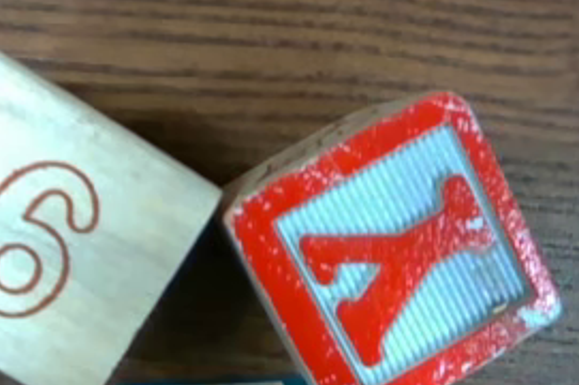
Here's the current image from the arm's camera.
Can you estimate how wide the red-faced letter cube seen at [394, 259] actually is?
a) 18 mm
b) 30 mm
b) 30 mm
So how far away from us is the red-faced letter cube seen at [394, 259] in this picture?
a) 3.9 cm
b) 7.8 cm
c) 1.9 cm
b) 7.8 cm
